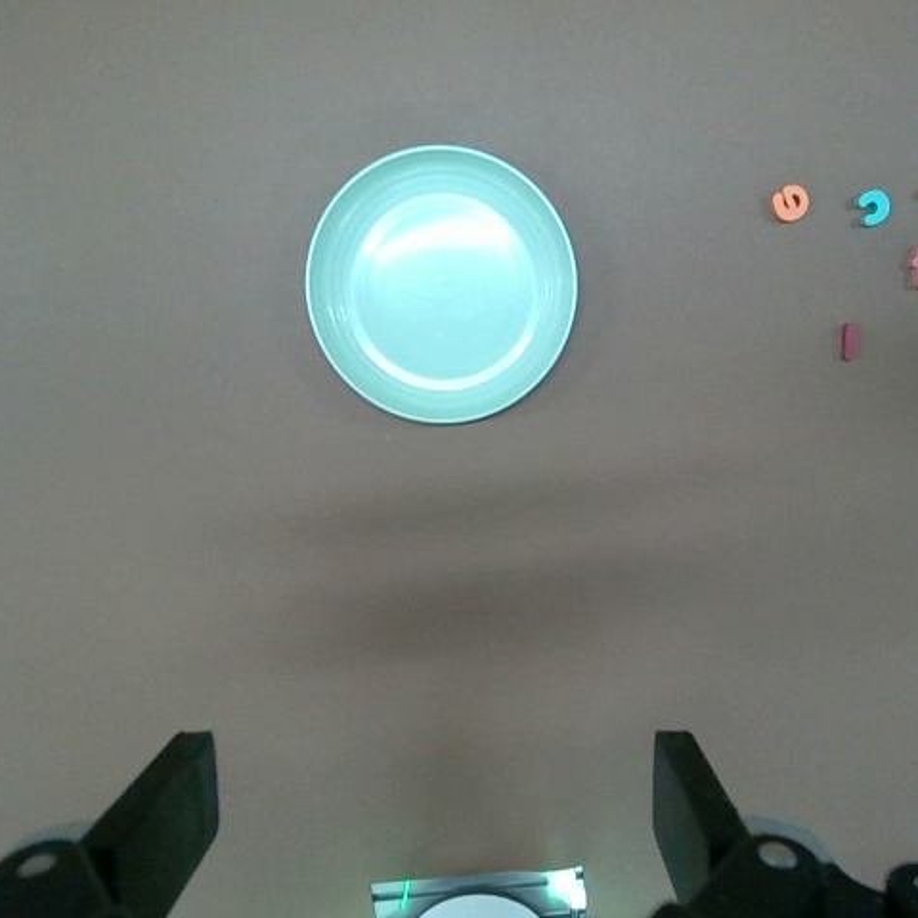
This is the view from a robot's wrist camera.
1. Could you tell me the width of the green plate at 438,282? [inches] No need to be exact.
8
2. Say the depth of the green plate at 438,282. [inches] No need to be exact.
22
